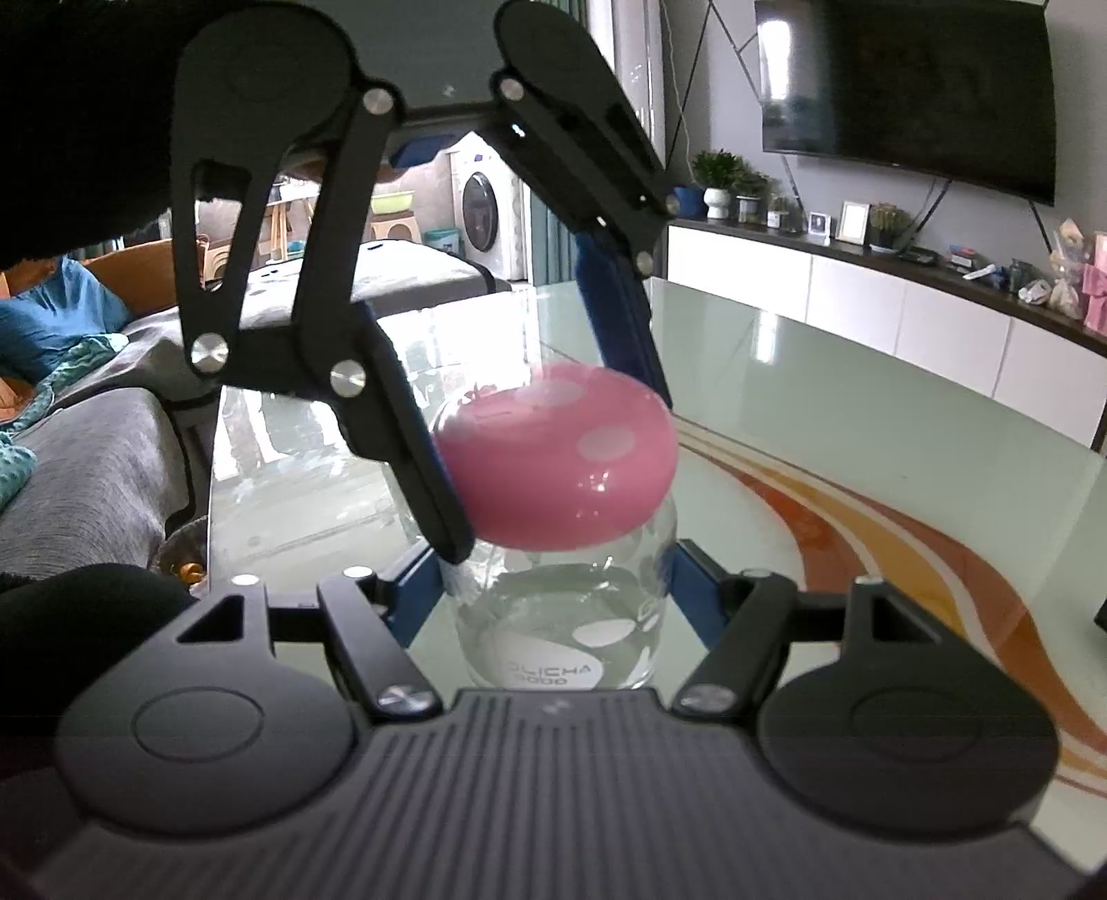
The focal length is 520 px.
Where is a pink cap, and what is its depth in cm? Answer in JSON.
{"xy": [566, 460], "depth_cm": 9.5}
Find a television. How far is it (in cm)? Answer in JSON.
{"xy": [851, 104], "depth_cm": 133.9}
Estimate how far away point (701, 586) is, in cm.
10.3
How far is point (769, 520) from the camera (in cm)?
26.7
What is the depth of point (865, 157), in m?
1.39
